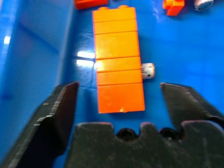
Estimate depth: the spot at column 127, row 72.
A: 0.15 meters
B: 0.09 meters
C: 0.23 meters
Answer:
B
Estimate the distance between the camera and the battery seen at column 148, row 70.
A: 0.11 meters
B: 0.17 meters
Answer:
A
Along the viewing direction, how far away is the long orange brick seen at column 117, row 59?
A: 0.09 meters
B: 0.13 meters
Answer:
A
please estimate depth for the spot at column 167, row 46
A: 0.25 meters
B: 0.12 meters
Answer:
B
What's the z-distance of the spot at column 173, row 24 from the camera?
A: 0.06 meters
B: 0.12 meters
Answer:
B
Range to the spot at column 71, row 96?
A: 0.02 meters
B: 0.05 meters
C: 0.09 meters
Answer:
C
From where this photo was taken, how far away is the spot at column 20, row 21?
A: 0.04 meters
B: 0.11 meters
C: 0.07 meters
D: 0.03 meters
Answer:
C
